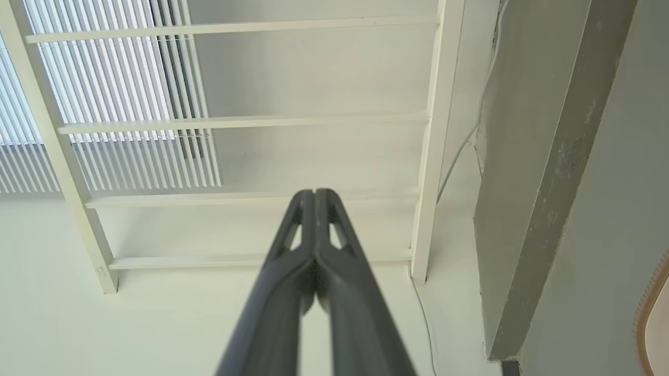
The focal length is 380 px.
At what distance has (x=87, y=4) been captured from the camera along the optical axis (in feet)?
2.374

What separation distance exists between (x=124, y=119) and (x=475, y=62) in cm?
85.9

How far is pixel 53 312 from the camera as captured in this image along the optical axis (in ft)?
3.257

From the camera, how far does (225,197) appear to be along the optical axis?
888 millimetres

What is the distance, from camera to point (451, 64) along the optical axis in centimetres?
72.6

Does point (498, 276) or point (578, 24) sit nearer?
point (578, 24)

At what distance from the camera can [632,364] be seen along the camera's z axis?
2.043ft

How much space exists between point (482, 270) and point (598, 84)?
1.745 ft

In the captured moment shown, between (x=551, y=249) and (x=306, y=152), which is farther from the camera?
(x=306, y=152)

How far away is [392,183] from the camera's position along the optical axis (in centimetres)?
110.9

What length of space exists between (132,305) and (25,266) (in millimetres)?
360

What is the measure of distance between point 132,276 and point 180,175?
32.2 centimetres

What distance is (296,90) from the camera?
99.0 centimetres

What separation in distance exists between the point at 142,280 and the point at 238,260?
285mm

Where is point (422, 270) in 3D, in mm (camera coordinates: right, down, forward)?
(223, 209, 991)

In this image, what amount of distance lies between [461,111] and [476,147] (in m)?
0.104

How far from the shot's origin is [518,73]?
77.9 cm

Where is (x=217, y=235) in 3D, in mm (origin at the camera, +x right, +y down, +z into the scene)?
(-326, 134, 1045)

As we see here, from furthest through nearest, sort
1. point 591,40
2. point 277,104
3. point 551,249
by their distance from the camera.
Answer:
point 277,104
point 551,249
point 591,40

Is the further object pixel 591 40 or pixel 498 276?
pixel 498 276

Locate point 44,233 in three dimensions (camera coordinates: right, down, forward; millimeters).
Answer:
(-863, 138, 1062)

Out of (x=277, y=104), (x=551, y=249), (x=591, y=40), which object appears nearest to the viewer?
(x=591, y=40)

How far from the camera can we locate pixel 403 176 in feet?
3.616
